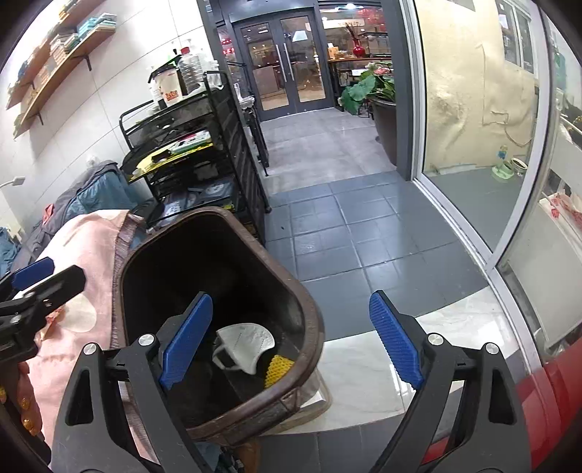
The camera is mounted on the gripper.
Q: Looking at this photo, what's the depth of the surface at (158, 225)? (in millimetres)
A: I'd say 710 mm.
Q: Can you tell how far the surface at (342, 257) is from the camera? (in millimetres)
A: The surface at (342, 257) sits about 1044 mm away.
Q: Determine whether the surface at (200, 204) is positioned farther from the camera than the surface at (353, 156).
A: No.
